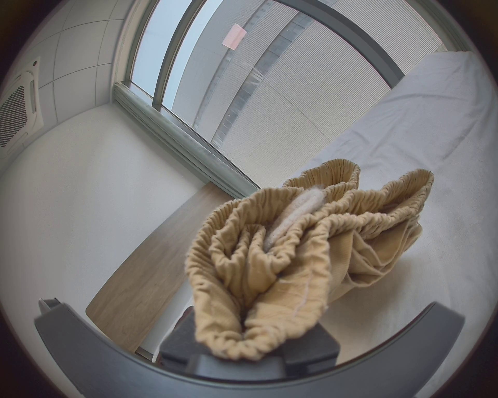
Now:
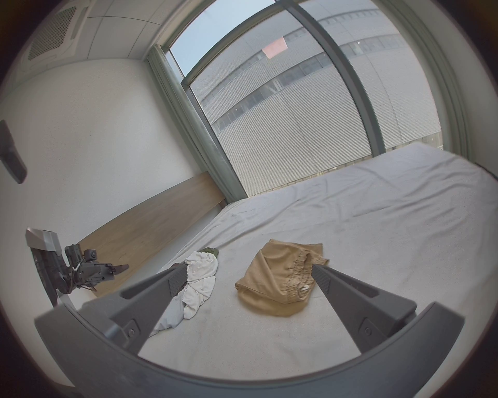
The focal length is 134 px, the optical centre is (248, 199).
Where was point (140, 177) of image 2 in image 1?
[138, 213]
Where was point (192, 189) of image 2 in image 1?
[198, 206]
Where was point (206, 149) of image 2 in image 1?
[199, 158]
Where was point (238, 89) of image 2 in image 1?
[206, 80]
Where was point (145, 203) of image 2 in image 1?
[148, 240]
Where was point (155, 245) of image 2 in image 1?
[171, 283]
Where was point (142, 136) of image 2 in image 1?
[129, 170]
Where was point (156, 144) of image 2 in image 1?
[147, 173]
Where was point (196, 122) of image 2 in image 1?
[178, 134]
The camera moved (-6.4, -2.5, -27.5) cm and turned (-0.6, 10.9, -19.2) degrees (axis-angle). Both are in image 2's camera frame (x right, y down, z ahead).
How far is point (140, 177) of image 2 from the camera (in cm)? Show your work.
Match in image 1: (138, 213)
Lens distortion: too large to triangulate
Depth by eye ≈ 96.8 cm
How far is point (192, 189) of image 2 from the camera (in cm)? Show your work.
Match in image 1: (198, 206)
Lens distortion: small
With the camera's turn undone = (198, 206) rotated by (0.6, -10.9, 19.2) degrees = (168, 182)
Disparity in x = 168 - 192 = -24 px
Pixels from centre = 168 - 248 = -80 px
Depth = (focal length · move right - pixels from centre · move ahead) / disparity = (134 · (-6.4) - (-80) · (-27.5)) / (-24) = (-857.6 - 2200) / (-24) = -3057.6 / (-24) = 127.4 cm
